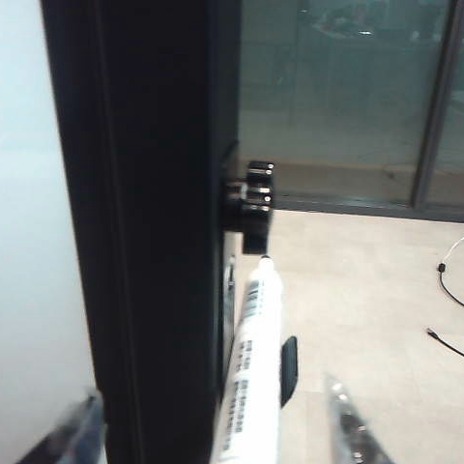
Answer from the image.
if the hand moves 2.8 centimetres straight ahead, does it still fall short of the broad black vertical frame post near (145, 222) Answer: nope
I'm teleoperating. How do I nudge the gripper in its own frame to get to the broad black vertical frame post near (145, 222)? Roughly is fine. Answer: left: 1 centimetre / up: 4 centimetres / forward: 1 centimetre
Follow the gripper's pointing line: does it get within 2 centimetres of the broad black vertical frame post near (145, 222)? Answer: nope
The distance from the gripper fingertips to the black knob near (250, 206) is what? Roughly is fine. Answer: 4 centimetres
